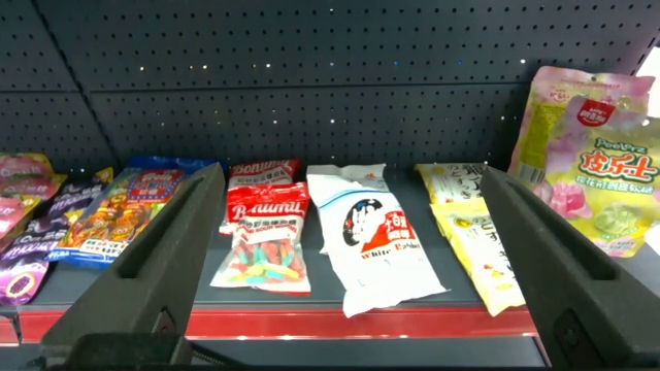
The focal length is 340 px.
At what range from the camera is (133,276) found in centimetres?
8.2

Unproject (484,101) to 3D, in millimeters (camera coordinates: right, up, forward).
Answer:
(263, 156, 576)

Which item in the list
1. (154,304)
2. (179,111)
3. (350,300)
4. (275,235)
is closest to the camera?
(154,304)

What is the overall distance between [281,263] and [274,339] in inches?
4.04

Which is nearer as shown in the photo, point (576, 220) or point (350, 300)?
point (350, 300)

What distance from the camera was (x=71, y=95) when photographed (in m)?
0.561

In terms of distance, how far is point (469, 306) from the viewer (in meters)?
0.443

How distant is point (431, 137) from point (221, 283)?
0.430 m

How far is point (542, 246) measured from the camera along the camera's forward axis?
93mm

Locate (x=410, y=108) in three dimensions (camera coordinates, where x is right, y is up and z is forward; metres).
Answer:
(0.140, 0.145, 0.583)

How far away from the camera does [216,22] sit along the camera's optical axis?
0.493m

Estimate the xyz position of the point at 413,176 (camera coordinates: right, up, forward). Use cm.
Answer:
(15.7, 3.1, 63.9)

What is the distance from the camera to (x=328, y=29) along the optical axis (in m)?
0.500

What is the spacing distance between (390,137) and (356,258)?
25.8cm

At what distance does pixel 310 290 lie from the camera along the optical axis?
45.7 centimetres

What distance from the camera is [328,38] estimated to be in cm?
50.9

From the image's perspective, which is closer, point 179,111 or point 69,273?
point 69,273

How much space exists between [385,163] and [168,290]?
1.950 ft

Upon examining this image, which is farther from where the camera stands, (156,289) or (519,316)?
(519,316)

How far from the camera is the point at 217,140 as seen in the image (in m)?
0.618

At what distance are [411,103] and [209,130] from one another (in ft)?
1.160

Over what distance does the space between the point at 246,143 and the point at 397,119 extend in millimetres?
272

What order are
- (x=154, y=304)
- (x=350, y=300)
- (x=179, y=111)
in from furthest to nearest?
1. (x=179, y=111)
2. (x=350, y=300)
3. (x=154, y=304)
